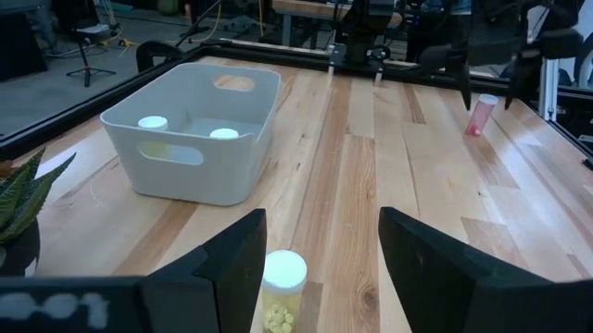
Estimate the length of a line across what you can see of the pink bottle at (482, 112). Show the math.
Real size: about 6.6 cm
Endpoints: (473, 135), (490, 95)
Apparent size = sqrt((490 - 473)^2 + (135 - 95)^2) = 43 px
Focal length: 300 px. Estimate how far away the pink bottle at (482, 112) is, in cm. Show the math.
Depth = focal length * real size / apparent size = 300 * 6.6 / 43 = 46.0 cm
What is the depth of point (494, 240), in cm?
29.9
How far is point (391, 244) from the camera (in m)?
0.094
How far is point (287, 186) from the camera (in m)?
0.342
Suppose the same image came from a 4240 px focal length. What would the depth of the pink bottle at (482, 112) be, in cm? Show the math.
Depth = focal length * real size / apparent size = 4240 * 6.6 / 43 = 650.8 cm
